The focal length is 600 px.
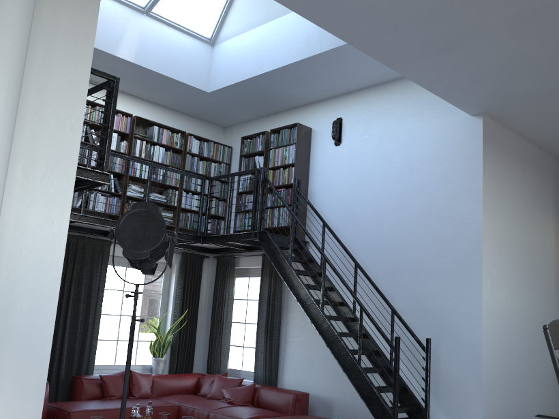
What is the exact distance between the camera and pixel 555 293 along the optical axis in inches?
298

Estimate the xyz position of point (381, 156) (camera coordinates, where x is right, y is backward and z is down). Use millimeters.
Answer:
(1279, -7523, -667)

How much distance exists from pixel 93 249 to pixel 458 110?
498 centimetres

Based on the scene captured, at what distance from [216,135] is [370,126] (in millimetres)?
3079

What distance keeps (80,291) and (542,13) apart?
6257 millimetres

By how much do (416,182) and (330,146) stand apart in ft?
5.07

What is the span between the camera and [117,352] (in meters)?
8.51

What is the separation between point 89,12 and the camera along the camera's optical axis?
3376 millimetres

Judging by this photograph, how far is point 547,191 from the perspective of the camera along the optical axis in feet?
25.2

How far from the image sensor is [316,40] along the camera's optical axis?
7.09 metres

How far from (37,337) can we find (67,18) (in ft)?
5.49

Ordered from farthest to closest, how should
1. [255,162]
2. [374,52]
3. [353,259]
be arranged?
[255,162]
[353,259]
[374,52]

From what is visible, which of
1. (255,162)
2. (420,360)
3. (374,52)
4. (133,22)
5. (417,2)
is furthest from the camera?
(255,162)

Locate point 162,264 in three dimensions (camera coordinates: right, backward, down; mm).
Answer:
(-1742, -9120, 813)

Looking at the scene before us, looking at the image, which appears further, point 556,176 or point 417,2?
point 556,176

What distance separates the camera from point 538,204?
743cm

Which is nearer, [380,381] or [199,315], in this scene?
[380,381]

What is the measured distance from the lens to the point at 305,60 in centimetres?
723

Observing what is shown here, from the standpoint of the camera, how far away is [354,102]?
8.02 metres

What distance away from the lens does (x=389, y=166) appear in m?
7.40

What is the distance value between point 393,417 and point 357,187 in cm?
302

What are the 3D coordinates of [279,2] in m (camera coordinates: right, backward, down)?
(0.00, -4.65, -1.60)

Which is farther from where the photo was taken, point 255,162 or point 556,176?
point 255,162
